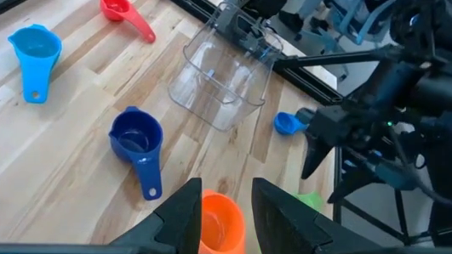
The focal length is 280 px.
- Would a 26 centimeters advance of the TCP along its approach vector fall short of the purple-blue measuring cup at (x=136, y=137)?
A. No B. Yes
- B.
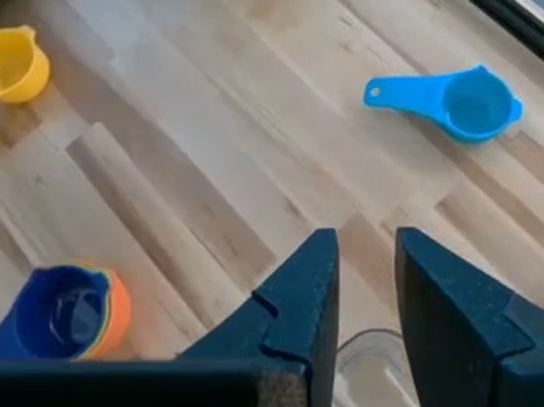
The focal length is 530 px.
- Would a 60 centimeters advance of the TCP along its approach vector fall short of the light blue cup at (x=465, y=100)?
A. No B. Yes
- A.
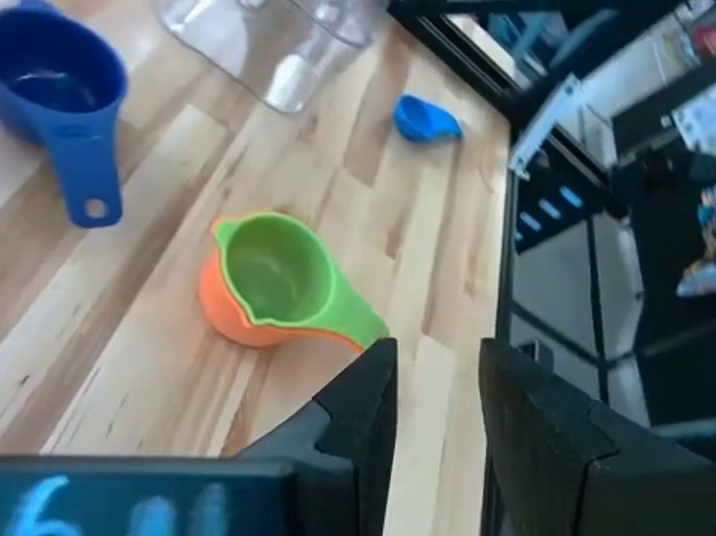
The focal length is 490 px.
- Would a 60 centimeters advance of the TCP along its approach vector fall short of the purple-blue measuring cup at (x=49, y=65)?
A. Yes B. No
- B.
